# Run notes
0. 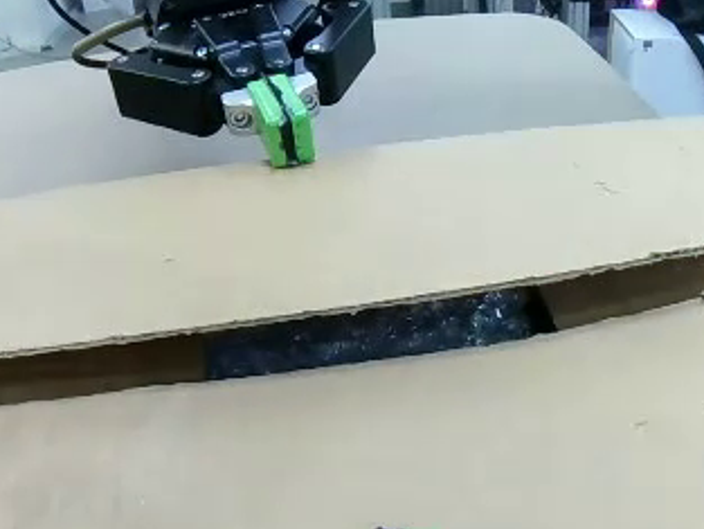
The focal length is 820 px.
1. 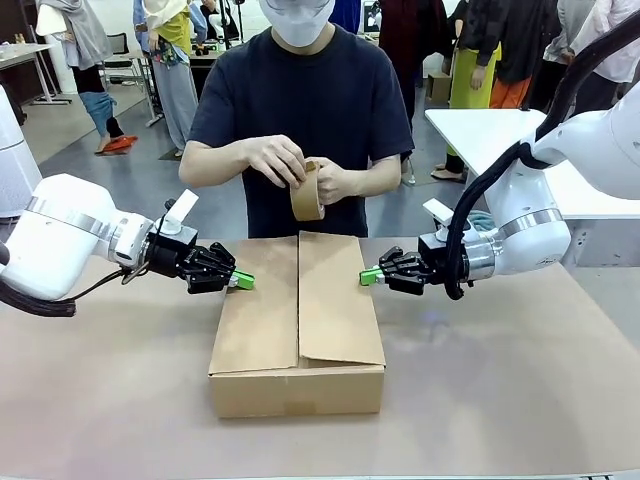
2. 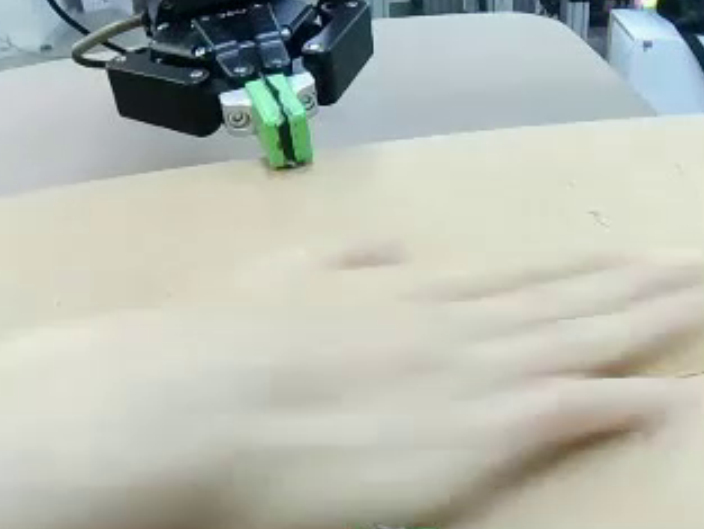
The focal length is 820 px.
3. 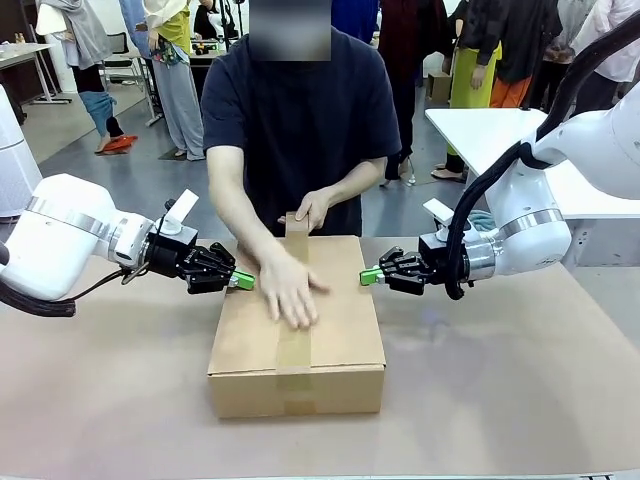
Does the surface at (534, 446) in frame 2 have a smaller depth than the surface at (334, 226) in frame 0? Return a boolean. true
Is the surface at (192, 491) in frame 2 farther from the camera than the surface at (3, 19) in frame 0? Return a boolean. false
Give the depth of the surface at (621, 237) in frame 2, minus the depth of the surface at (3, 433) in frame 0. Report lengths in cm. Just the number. 5.8
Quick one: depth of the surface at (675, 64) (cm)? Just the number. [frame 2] 183.5
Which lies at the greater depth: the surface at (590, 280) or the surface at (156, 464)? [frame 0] surface at (590, 280)
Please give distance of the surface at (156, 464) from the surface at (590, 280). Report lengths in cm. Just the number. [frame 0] 15.5
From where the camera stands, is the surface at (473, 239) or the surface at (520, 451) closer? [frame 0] surface at (520, 451)
